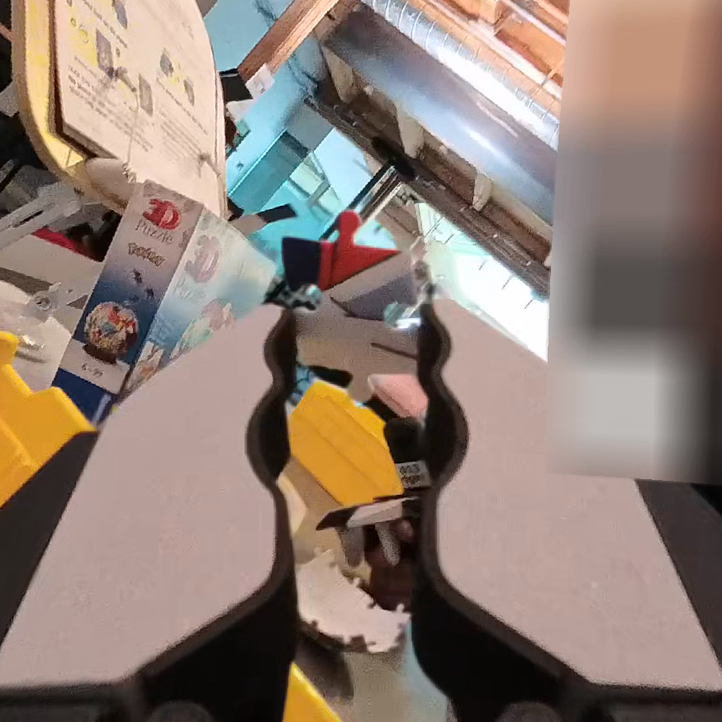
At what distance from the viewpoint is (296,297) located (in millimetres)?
134

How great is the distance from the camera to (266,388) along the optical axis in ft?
0.33

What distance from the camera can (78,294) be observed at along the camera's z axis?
0.63 meters

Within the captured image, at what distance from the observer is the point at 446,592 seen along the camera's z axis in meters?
0.07

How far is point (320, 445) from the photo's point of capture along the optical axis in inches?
36.09

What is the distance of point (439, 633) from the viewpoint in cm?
7.1

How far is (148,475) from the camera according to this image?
85 millimetres

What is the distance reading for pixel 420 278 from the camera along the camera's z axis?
13.6 centimetres
